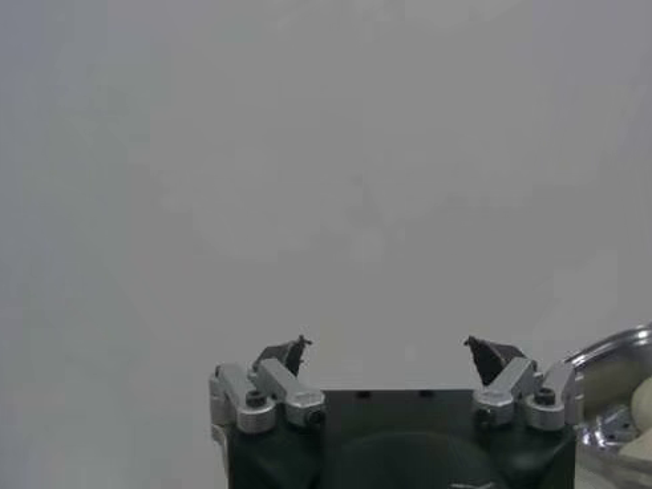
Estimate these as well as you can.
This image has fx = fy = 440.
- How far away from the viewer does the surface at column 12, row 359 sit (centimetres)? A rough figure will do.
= 70
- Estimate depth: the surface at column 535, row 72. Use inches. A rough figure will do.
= 24
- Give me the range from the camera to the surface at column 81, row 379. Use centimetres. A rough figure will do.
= 69
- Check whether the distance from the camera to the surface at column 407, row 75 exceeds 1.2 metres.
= No
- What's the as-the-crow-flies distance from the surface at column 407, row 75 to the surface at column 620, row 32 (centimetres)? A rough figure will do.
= 31
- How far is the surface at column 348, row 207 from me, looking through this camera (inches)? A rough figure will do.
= 25
